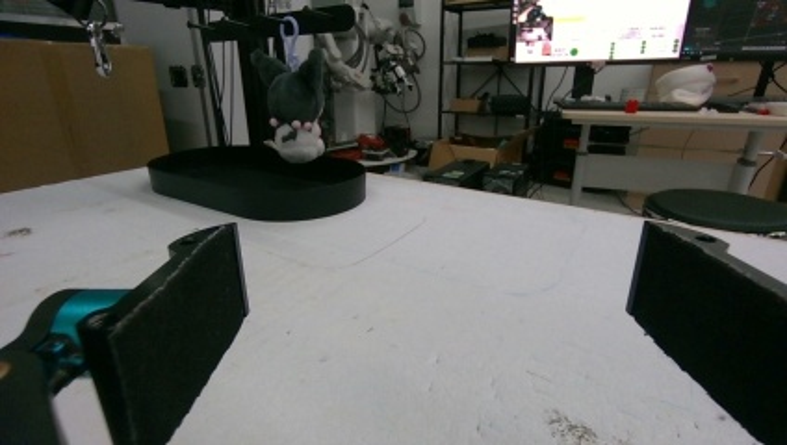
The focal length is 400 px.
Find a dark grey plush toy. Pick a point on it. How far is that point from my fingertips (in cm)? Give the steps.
Where the fingertips would meet: pixel (425, 252), depth ≈ 11.2 cm
Dark grey plush toy: pixel (296, 97), depth ≈ 44.5 cm
Forward = object depth - fingertip depth = 44.5 - 11.2 = 33.3 cm
Right of the fingertips ≈ -11.6 cm
Down from the fingertips ≈ -14.8 cm
Total distance = √(forward² + right² + down²) = √(33.3² + (-11.6)² + (-14.8)²) = 38.2 cm
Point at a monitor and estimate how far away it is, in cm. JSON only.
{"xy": [567, 32], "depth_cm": 153.2}
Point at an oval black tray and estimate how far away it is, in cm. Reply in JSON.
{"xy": [212, 186], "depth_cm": 40.9}
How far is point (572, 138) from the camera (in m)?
2.638
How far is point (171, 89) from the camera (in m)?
2.353
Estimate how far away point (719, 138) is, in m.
2.005
